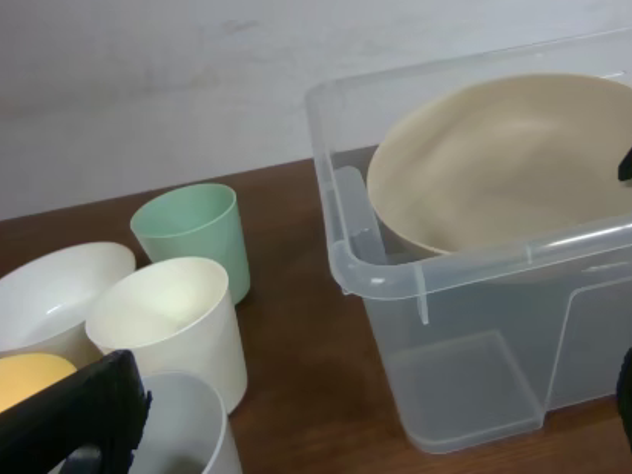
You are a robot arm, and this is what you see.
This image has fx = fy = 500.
Laterally, the white round bowl at (25,315) lies away from the gripper tips by 29.2 centimetres to the left.
The approach-axis offset between the TCP and the white round bowl at (25,315) is 24.4 centimetres.
